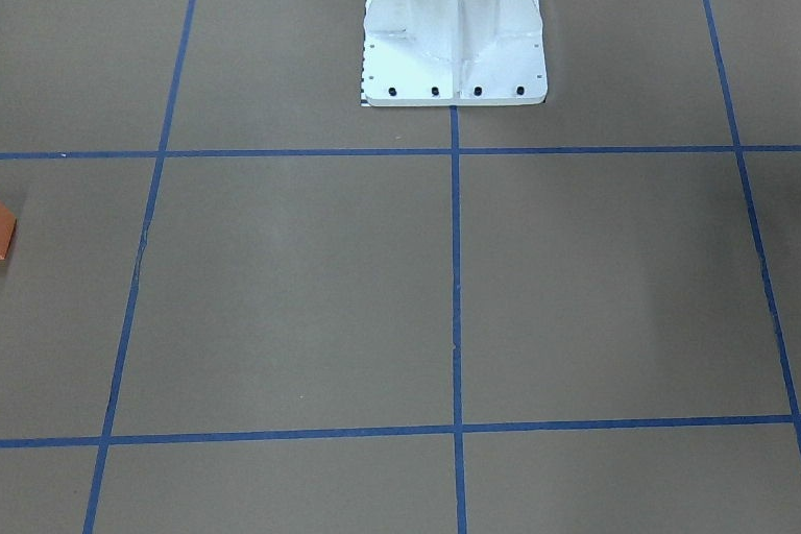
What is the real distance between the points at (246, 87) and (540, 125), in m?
0.42
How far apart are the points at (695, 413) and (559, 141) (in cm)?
42.8
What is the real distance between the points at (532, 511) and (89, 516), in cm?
48.0
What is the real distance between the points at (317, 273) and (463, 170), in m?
0.24
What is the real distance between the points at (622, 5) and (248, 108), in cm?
59.0
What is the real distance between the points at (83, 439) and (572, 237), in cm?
63.1
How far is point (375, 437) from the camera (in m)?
0.83
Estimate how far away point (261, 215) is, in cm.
93.4
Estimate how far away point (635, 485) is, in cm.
81.7
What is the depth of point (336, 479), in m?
0.81
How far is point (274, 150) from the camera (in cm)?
98.4
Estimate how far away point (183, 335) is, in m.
0.87
